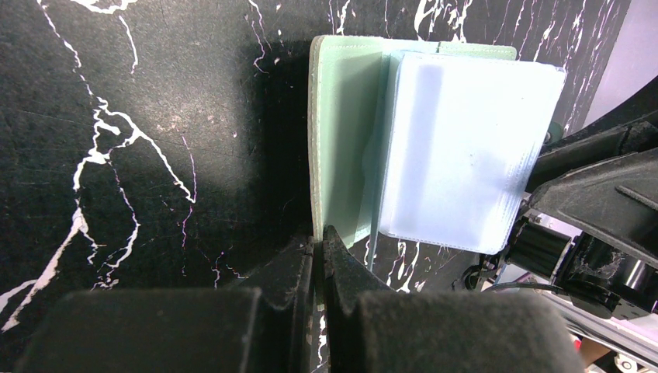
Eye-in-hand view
**does the spot at (547, 151) exceed 0.4 m in distance from the camera
True or false?**
false

**Is the spot at (611, 49) nearer the camera than the spot at (51, 35), or is it the reverse?**
the spot at (51, 35)

**Looking at this photo, what's the depth of the spot at (109, 55)?**
approx. 0.083 m

